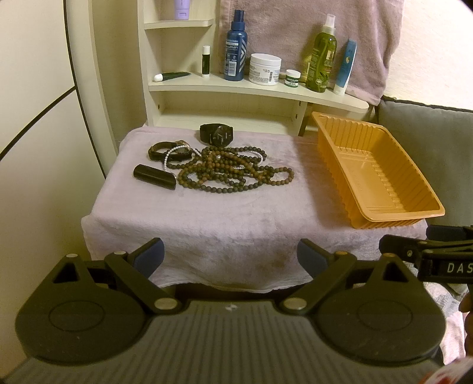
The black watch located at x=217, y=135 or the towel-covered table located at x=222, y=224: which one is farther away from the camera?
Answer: The black watch is farther.
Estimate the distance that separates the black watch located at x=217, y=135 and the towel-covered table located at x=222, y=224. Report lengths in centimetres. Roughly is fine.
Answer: They're about 17 centimetres apart.
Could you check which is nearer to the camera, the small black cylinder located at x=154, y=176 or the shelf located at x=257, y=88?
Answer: The small black cylinder is closest.
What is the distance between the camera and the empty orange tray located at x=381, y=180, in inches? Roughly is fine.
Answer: It's about 15 inches away.
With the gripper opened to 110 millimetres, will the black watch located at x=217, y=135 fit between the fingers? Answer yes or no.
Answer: Yes.
